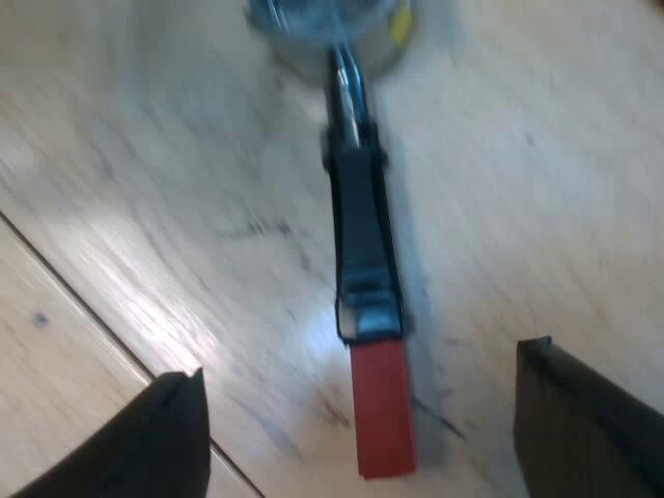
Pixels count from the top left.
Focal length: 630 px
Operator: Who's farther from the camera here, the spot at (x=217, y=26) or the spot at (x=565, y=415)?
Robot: Measured from the camera, the farther of the spot at (x=217, y=26) and the spot at (x=565, y=415) is the spot at (x=217, y=26).
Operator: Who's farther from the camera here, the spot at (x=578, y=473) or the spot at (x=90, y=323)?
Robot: Measured from the camera, the farther of the spot at (x=578, y=473) and the spot at (x=90, y=323) is the spot at (x=90, y=323).
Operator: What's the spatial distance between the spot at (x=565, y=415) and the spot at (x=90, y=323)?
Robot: The vector from the spot at (x=565, y=415) to the spot at (x=90, y=323) has a length of 22.3cm.
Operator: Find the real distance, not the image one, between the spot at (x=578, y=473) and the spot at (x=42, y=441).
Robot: Taking depth into account, the spot at (x=578, y=473) and the spot at (x=42, y=441) are 24.0cm apart.
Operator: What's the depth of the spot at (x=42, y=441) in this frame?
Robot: The distance between the camera and the spot at (x=42, y=441) comes out to 26.4cm.
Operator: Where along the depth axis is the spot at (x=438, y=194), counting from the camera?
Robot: The distance between the lens and the spot at (x=438, y=194) is 25.8cm.
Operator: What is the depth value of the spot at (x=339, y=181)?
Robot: The depth of the spot at (x=339, y=181) is 23.7cm.
